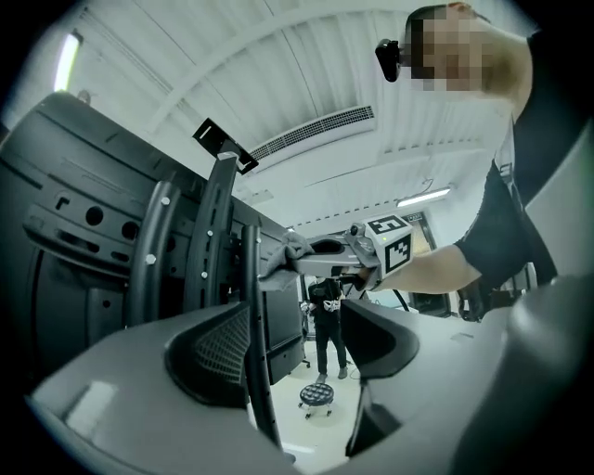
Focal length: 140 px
Depth estimate for the surface at <316, 165>, please. Tell me briefly.
Answer: Somewhere near 60.1 inches.
Please tell me the depth of the surface at <305, 211> as seen from the camera. Tell me briefly.
Answer: Depth: 123.8 inches.
Estimate how far the surface at <241, 121> lies from the surface at <316, 165> in the physical scene. Tell me briefly.
Answer: 38.0 inches or so.
Camera-to-surface at <402, 283> range? Answer in a sentence.
Answer: It's about 8.6 inches away.
